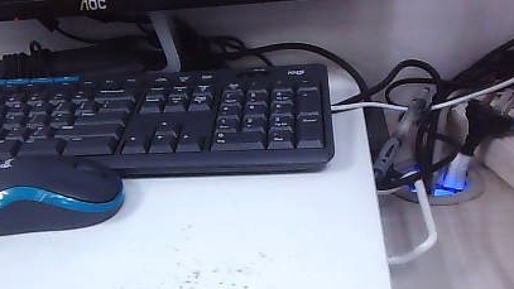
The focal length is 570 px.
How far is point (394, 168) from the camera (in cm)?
42.7
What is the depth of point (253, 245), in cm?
31.7
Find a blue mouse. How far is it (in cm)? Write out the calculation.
Location: (25, 193)
Edges: (39, 157), (46, 230)
Size in pixels = √((46 − 39)² + (230 − 157)²) = 73 px
Physical size ≈ 4.6 cm
Depth = focal length × physical size ÷ size in pixels = 570 × 4.6 ÷ 73 = 35.9 cm
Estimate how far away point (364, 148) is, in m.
0.407
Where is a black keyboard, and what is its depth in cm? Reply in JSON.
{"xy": [225, 120], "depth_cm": 41.0}
